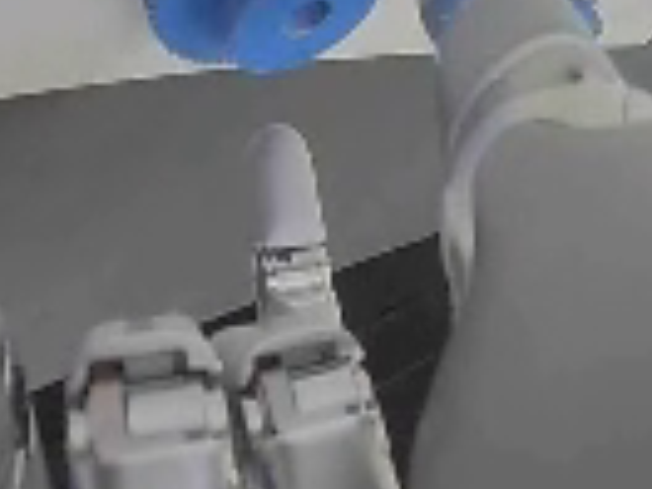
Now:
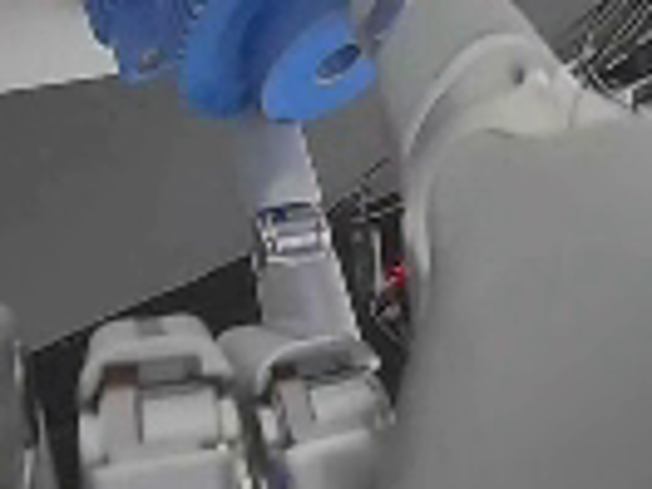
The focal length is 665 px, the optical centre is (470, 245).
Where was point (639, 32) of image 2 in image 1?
out of view
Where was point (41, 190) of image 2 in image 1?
[414, 131]
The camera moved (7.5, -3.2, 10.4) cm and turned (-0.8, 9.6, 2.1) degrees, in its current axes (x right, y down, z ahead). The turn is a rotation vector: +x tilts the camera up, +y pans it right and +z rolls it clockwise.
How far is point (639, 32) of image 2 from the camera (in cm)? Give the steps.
Same point in image 1: out of view, so can't triangulate
Depth ≈ 61.3 cm
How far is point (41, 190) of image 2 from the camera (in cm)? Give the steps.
Same point in image 1: (414, 131)
Lens distortion: too large to triangulate
Depth ≈ 21.7 cm
